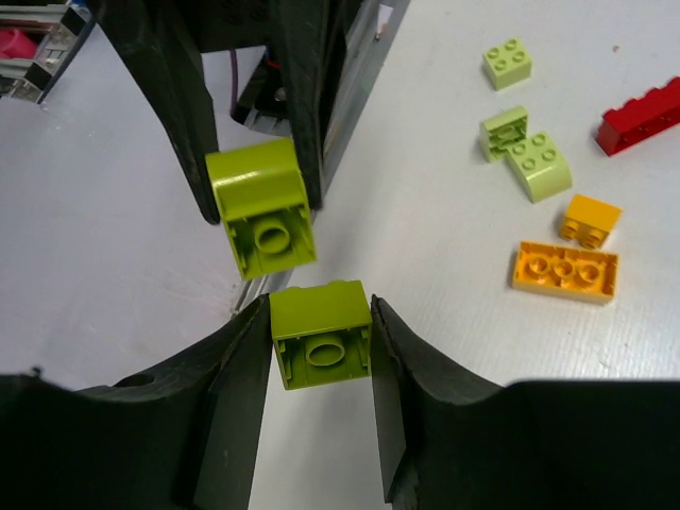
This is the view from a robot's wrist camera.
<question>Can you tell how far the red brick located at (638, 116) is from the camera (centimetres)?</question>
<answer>~29.8cm.</answer>
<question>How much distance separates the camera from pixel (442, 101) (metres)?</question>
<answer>~0.398m.</answer>
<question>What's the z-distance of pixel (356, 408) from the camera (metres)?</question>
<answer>~0.328m.</answer>
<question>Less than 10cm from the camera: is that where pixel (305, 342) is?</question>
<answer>No.</answer>
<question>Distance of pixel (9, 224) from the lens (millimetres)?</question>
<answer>~570mm.</answer>
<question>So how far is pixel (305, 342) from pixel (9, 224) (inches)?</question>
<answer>~24.7in.</answer>
